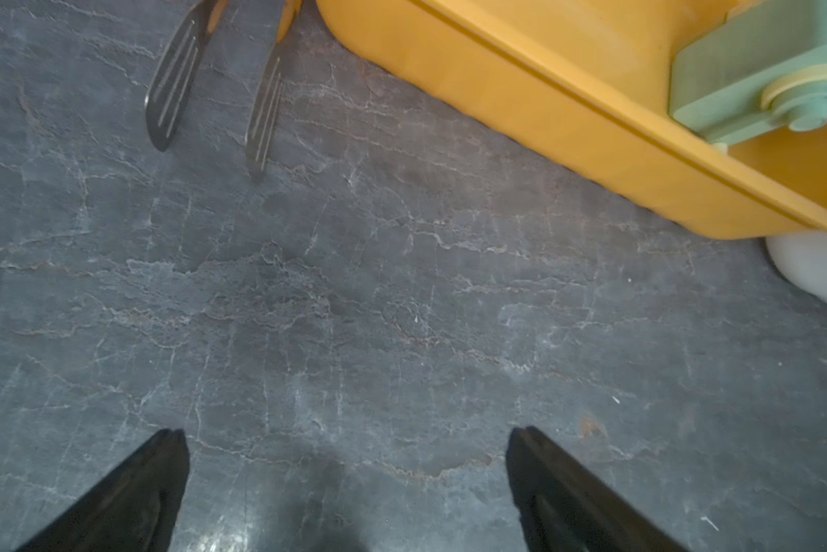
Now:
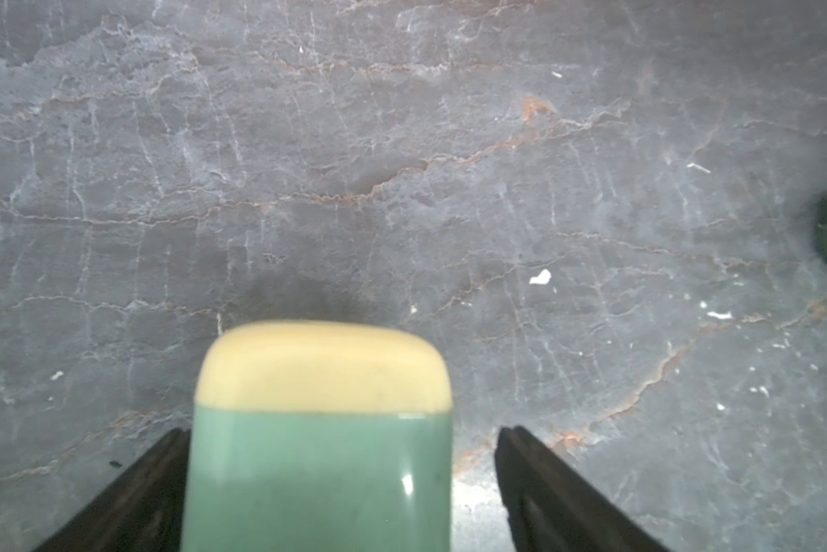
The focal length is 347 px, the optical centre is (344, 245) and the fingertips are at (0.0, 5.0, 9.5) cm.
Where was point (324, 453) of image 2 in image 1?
out of view
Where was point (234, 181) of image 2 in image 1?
[329, 435]
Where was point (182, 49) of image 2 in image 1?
[320, 293]
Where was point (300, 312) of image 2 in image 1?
out of view
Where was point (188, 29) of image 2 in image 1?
[330, 275]
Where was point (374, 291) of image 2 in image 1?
out of view
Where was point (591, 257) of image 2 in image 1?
out of view
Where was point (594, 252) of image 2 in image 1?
out of view
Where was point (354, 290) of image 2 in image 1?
out of view
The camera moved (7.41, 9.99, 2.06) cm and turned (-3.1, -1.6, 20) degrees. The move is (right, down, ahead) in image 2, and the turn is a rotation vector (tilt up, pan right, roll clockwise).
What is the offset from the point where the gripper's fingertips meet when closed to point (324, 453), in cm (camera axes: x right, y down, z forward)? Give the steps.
Same point in image 1: out of view, so can't triangulate
Depth by eye ~ 6.3 cm
Right of the camera ~ -0.4 cm
Down from the camera ~ 3.5 cm
Offset = (right, down, depth) - fingertips = (-0.4, 3.5, 6.3) - (0.0, 5.0, 9.5) = (-0.4, -1.5, -3.2) cm
If I closed now, would that point be between the fingertips? no
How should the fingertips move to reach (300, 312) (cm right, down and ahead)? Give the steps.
Same point in image 1: out of view, so can't triangulate
Depth by eye ~ 14.6 cm
Right of the camera ~ -1.9 cm
Down from the camera ~ 2.6 cm
Offset = (right, down, depth) - fingertips = (-1.9, 2.6, 14.6) - (0.0, 5.0, 9.5) = (-1.9, -2.4, 5.1) cm
If I closed now, would that point be between the fingertips? no
